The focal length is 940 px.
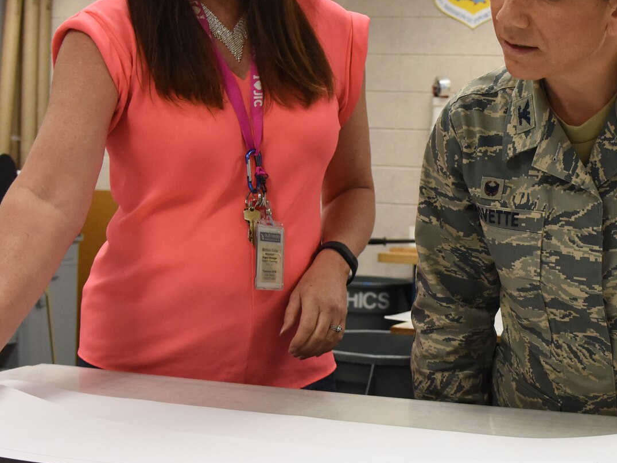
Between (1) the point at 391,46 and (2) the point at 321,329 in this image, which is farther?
(1) the point at 391,46

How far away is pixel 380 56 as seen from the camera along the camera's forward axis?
5956 millimetres

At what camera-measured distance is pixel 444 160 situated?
1.21 metres

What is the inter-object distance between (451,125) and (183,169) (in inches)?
13.8

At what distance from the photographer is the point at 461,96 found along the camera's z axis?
1229 millimetres

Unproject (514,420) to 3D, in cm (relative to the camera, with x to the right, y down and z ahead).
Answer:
(21, 19, 97)

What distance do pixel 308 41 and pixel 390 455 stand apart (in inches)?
25.1

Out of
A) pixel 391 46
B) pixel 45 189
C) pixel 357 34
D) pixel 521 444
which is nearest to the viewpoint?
pixel 521 444

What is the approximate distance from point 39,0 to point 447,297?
5.82m

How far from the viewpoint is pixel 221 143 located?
113 centimetres

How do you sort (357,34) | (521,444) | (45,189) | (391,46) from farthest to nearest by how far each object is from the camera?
(391,46) > (357,34) > (45,189) > (521,444)

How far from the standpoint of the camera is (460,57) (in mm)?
5844

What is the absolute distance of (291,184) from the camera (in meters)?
1.19

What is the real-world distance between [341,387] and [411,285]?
6.60 ft

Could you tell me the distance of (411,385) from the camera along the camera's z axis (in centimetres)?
224

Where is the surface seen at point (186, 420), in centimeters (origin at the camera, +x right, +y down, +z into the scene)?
(-12, 18, 91)

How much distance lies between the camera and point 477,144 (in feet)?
3.85

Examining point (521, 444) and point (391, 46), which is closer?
point (521, 444)

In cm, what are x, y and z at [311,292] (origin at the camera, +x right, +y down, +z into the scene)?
(0, 7, 116)

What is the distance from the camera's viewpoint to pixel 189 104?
1135mm

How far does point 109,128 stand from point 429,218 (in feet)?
1.40

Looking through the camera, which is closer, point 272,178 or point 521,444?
point 521,444

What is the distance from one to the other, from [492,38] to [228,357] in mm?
4743
